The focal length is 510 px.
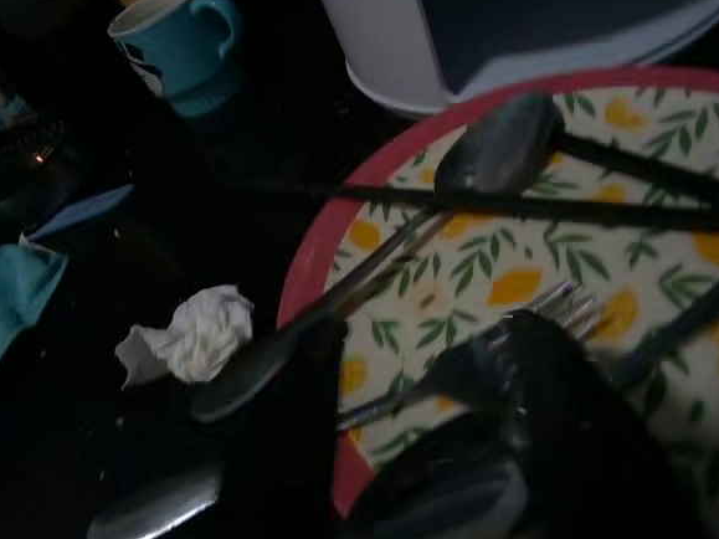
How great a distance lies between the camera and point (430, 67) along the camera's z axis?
24.6 centimetres

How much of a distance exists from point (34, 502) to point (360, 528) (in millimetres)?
191

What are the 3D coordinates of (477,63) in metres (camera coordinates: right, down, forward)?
(0.063, -0.110, 0.263)

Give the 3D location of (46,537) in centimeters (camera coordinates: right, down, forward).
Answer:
(-12.9, 11.1, 21.3)

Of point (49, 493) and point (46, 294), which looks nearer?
point (49, 493)

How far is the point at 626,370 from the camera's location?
15.2 cm

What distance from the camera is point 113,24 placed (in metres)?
0.41

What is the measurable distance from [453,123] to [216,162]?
0.18 metres

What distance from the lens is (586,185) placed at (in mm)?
201

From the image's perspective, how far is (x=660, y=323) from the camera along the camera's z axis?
0.514ft

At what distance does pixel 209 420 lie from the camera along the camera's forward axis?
0.21 meters

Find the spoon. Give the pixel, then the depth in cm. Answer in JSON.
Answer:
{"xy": [386, 249], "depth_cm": 21.7}

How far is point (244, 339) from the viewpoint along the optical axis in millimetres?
223

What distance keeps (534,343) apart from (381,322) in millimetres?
110

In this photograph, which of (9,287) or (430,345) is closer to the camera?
(430,345)

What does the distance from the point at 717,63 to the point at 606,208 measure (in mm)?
111

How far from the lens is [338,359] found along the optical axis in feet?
0.34

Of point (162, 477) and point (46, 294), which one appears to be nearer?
point (162, 477)
